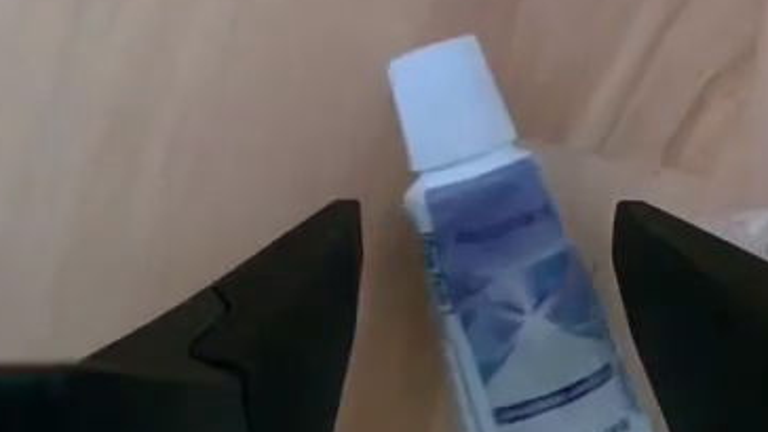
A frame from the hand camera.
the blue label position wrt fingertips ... 0 cm to the left, 0 cm down and 1 cm back
